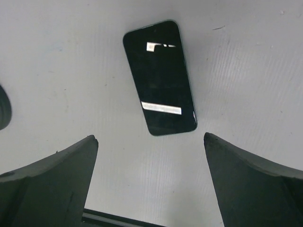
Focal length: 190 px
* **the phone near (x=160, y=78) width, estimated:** 6.8 centimeters
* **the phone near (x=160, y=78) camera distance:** 23.3 centimeters
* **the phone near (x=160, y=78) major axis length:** 14.0 centimeters
